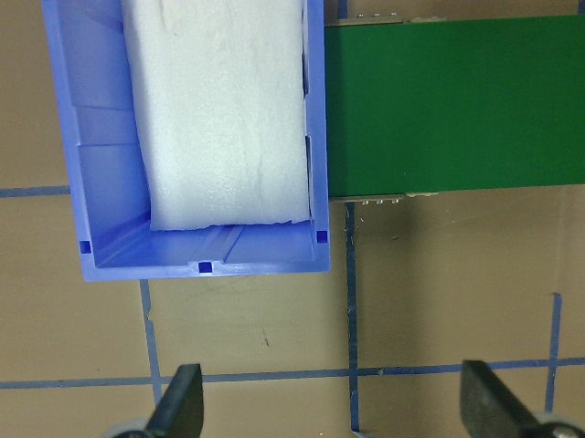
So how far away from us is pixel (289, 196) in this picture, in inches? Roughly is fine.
The distance from the camera to pixel (289, 196) is 17 inches.
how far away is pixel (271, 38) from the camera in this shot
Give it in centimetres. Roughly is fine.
Pixel (271, 38) sits 40 centimetres from the camera.
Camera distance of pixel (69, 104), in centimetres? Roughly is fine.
From where the picture was taken, pixel (69, 104) is about 32 centimetres away.
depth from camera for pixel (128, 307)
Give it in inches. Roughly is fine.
Pixel (128, 307) appears at a camera distance of 19 inches.
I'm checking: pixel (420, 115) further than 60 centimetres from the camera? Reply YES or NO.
NO
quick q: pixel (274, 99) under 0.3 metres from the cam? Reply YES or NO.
NO
